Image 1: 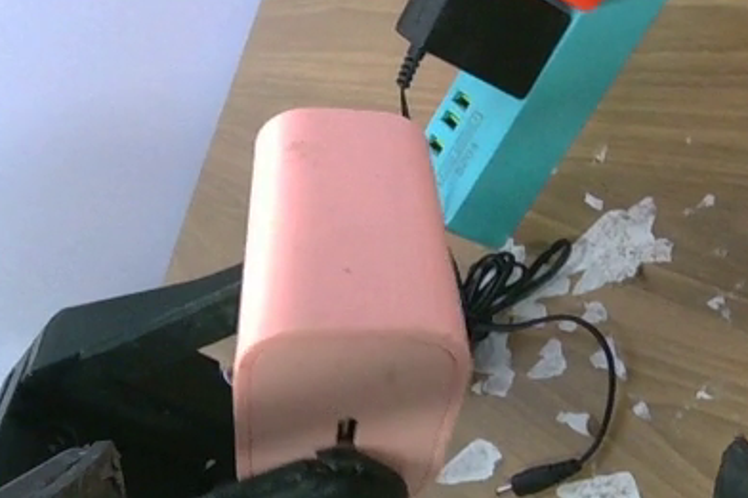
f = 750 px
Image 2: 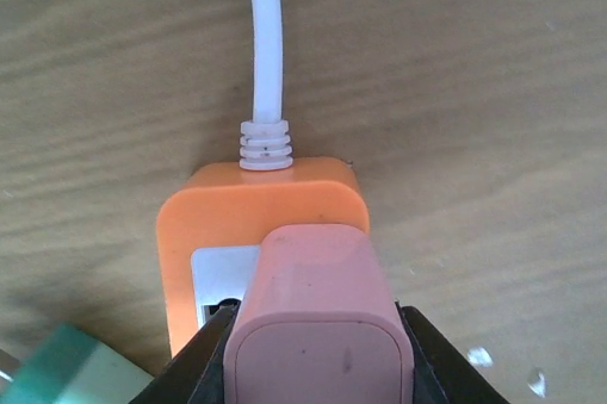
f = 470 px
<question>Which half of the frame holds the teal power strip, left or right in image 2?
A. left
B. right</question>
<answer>A. left</answer>
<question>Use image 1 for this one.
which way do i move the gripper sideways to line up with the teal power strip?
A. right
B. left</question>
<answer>A. right</answer>
